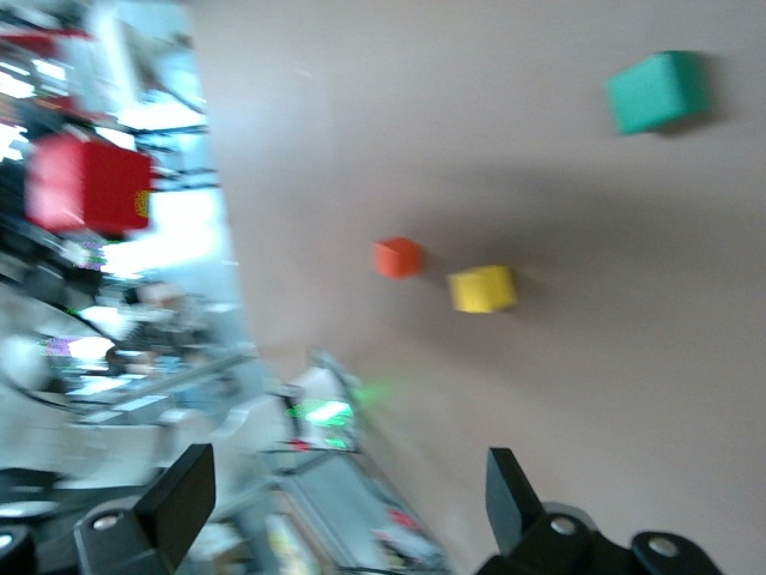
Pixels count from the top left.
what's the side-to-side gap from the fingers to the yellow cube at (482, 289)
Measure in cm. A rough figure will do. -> right by 14 centimetres
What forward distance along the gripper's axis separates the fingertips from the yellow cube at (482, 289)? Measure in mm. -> approximately 419 millimetres
